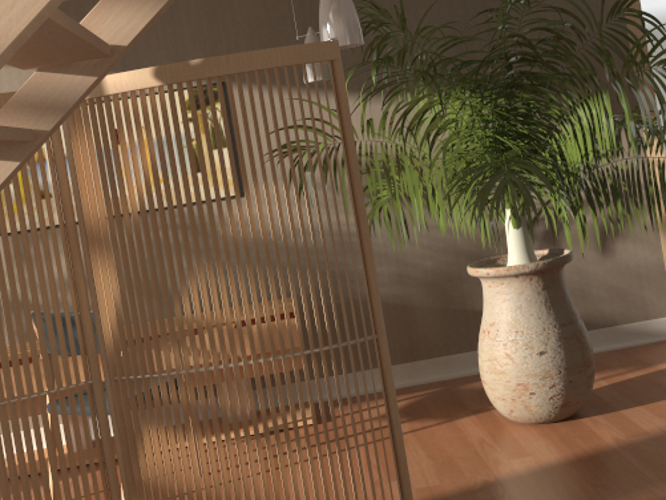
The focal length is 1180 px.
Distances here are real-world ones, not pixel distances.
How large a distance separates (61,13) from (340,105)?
3.51 ft

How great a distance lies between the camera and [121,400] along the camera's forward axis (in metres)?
3.15

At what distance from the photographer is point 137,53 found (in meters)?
6.33

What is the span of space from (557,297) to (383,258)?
149 centimetres

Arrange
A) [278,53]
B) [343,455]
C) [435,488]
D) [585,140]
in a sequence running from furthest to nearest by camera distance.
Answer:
[343,455]
[585,140]
[435,488]
[278,53]

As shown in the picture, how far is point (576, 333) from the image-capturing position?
17.1ft

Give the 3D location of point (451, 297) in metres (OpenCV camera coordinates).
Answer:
(0.65, 0.26, 6.54)

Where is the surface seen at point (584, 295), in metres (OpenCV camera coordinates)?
(1.40, 0.25, 6.58)

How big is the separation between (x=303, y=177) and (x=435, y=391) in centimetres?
346

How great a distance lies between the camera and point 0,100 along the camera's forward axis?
3008mm

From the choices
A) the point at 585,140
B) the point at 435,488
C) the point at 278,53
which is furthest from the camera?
the point at 585,140

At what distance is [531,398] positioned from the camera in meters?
5.16

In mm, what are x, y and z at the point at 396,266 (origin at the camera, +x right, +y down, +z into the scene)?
(351, 89, 6506)

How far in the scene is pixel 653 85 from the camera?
15.4ft

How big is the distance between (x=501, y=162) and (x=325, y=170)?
2.97 ft

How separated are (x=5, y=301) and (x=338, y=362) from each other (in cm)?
363

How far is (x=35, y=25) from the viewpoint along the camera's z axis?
1.89 meters

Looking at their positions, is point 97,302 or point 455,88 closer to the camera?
point 97,302

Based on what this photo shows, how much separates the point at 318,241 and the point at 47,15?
4.59m

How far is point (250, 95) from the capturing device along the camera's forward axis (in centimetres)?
297

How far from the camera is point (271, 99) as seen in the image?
298cm

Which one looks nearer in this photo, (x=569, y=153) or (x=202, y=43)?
(x=569, y=153)

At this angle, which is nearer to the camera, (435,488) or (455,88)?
(435,488)
